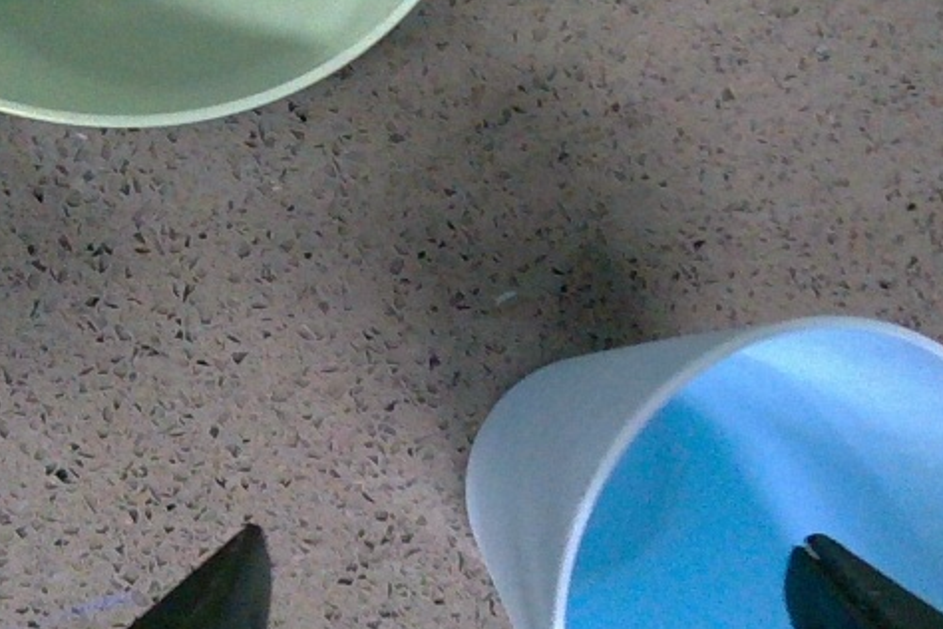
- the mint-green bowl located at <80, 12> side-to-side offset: left by 78 mm
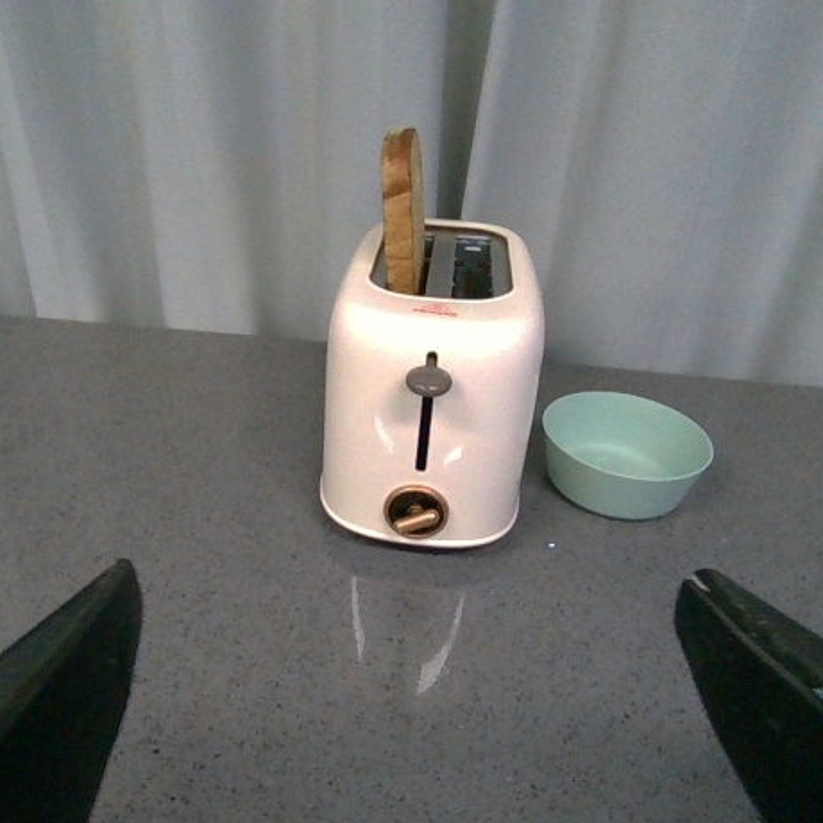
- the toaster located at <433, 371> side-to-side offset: right by 40 mm
